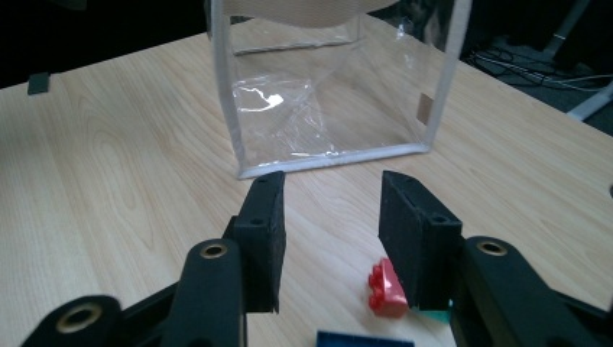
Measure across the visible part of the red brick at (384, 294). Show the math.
Real size ≈ 3.6 cm
Opposite edges: (373, 268), (394, 317)
Apparent size = √((394 - 373)² + (317 - 268)²) = 53 px
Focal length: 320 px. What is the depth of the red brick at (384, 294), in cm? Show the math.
Depth = focal length · real size / apparent size = 320 · 3.6 / 53 = 21.7 cm
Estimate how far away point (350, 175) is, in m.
0.312
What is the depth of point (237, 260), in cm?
6.3
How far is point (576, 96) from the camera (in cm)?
152.7
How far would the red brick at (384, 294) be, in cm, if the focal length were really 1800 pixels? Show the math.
Depth = focal length · real size / apparent size = 1800 · 3.6 / 53 = 122.3 cm
